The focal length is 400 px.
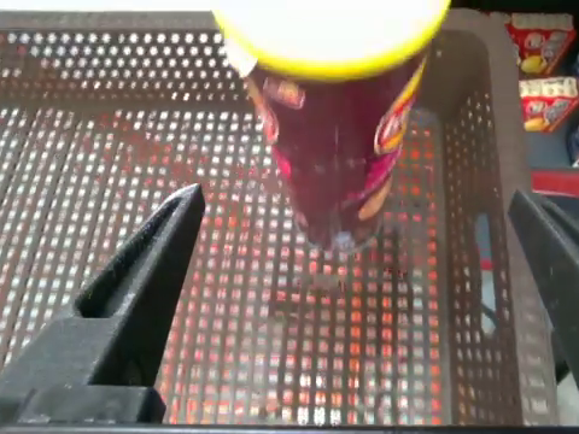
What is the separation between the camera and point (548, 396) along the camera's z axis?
0.180 metres

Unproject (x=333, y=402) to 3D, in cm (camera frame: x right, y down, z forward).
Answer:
(3.0, 12.5, 26.1)

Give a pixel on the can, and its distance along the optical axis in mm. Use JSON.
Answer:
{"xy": [339, 133], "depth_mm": 135}

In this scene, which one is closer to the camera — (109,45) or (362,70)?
(362,70)

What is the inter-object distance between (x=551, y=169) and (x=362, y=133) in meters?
0.583

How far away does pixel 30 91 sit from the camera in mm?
361

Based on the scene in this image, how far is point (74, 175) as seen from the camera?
13.65 inches

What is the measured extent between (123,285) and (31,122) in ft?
1.156

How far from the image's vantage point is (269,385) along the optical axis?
0.895 feet

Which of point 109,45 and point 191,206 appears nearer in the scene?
point 191,206

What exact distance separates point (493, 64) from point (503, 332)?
0.560ft

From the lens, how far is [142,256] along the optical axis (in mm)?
98

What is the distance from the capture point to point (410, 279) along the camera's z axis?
0.283 m

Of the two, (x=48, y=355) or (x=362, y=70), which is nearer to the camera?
(x=48, y=355)

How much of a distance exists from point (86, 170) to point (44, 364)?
311 millimetres

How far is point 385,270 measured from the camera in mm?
289

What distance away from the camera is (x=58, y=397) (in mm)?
65

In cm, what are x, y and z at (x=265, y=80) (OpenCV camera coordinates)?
(-0.7, -4.2, 12.0)
